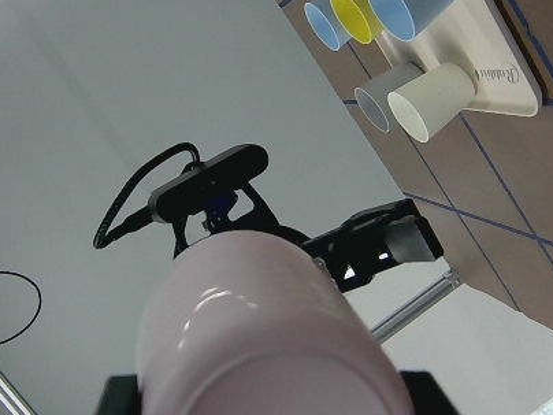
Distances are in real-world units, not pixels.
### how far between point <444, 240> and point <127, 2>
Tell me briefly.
Somewhere around 154cm.

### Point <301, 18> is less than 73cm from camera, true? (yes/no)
No

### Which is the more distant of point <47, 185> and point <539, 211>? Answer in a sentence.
Point <47, 185>, it's more distant.

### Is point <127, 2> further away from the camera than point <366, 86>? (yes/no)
Yes

